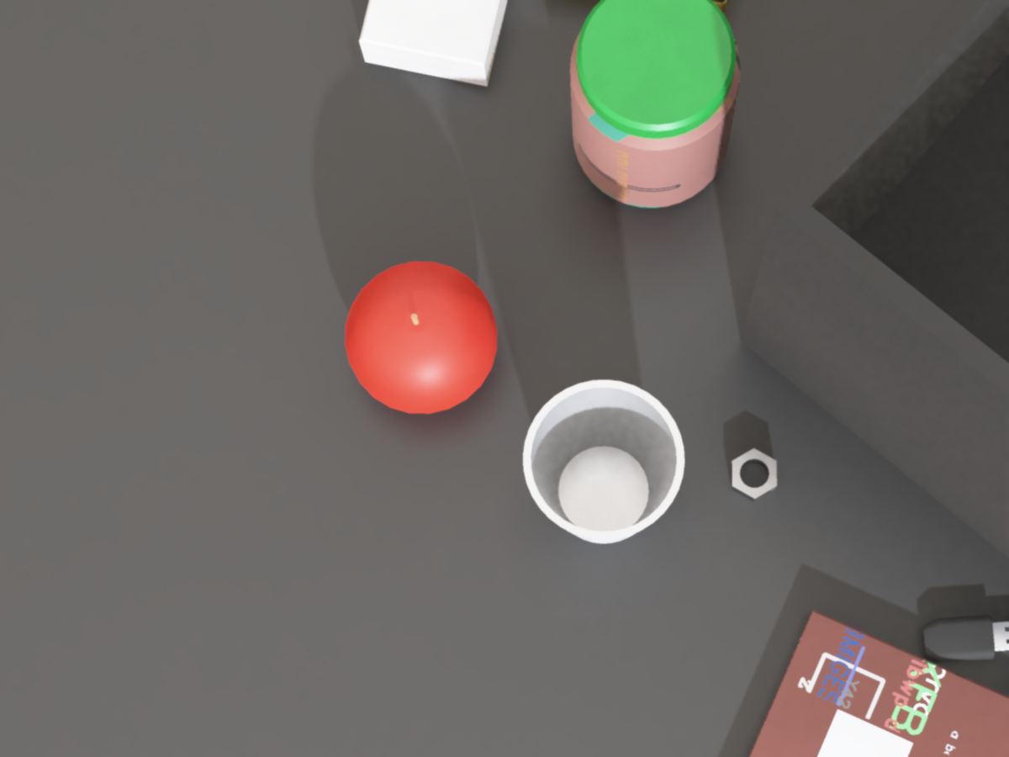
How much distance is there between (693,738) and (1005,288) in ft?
0.796

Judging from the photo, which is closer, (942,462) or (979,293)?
(942,462)

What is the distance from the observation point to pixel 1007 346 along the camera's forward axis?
41.12 inches

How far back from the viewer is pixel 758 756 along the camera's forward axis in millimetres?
1004

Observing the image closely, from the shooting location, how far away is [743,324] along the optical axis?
3.459 ft

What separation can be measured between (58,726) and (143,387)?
15.4cm

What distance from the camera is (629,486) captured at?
40.87 inches

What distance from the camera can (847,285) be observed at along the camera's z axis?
0.852m

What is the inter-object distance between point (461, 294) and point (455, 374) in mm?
34

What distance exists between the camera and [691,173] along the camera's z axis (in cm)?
102.1

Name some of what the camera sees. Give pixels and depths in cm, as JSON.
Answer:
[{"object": "cup", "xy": [604, 460], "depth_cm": 104.1}, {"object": "jar", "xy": [653, 97], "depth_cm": 95.7}]

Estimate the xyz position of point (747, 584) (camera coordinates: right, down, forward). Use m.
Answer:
(0.106, 0.090, 1.032)

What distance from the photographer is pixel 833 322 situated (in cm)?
91.0

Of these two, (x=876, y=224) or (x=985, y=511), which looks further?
(x=876, y=224)

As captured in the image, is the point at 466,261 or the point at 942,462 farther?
the point at 466,261

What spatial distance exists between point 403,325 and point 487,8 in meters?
0.158

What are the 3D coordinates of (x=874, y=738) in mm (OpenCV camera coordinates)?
(157, 153, 1004)

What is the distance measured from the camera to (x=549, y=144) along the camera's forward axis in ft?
3.524
